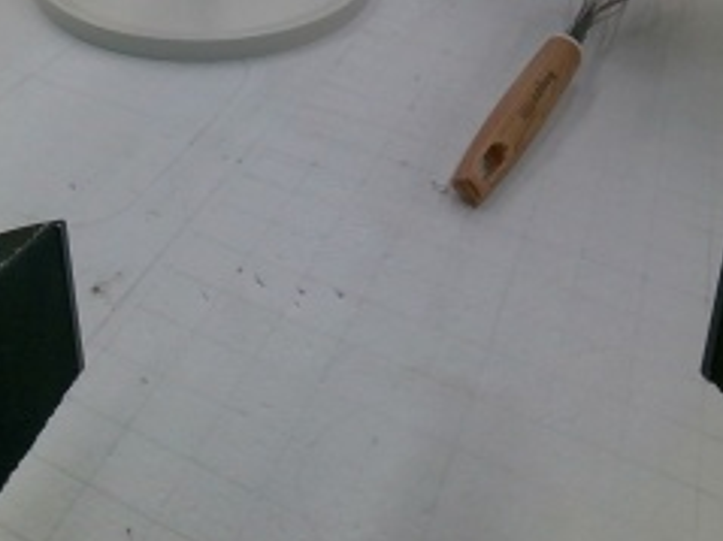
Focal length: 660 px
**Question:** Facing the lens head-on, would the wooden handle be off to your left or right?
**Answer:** Left.

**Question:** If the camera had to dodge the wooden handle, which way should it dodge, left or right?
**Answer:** Left.

